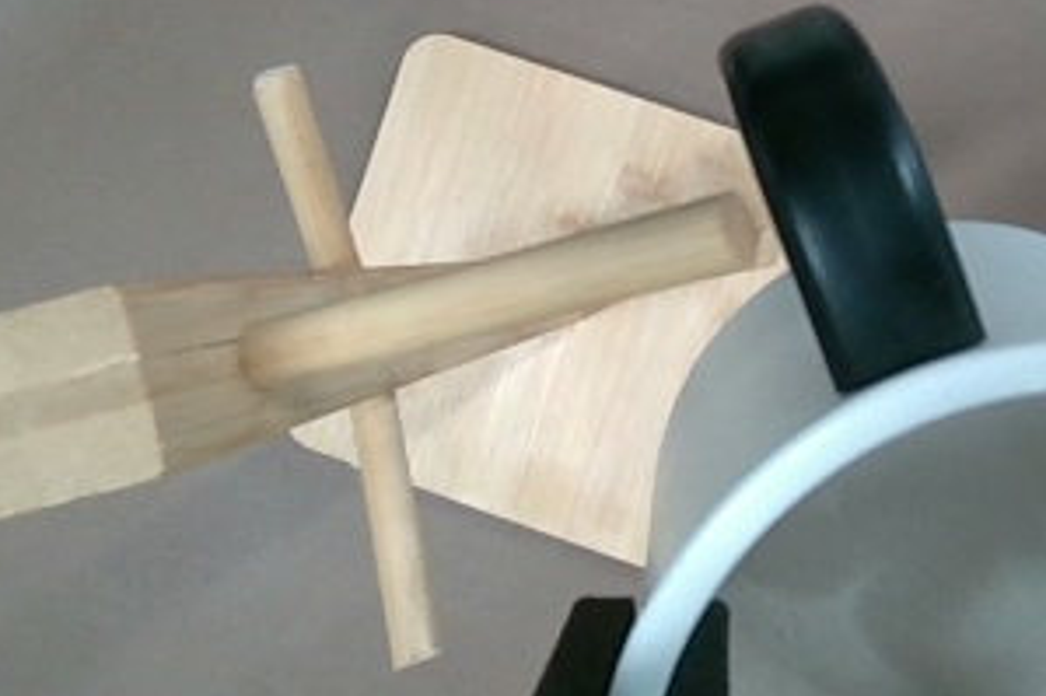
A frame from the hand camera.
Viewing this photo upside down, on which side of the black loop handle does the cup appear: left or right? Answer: left
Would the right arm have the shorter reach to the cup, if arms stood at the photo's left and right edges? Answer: yes
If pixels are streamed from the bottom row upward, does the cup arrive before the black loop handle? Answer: yes
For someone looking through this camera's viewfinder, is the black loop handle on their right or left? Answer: right
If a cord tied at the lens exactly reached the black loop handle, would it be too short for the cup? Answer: yes
